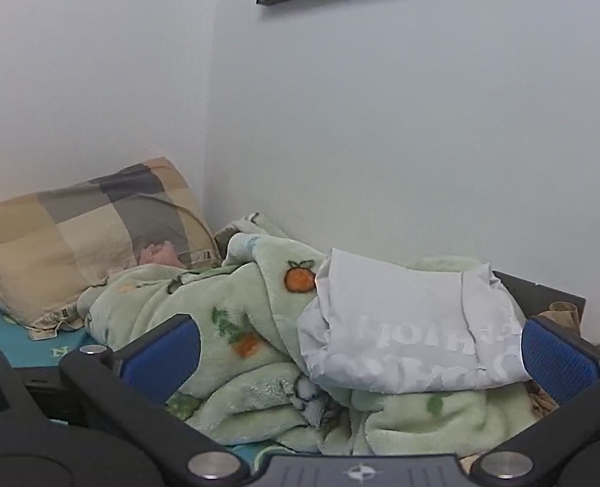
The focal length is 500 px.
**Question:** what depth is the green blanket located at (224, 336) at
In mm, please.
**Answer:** 753 millimetres

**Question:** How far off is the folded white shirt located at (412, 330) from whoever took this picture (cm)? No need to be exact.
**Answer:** 65 centimetres

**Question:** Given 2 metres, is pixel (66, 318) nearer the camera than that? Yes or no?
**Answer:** Yes

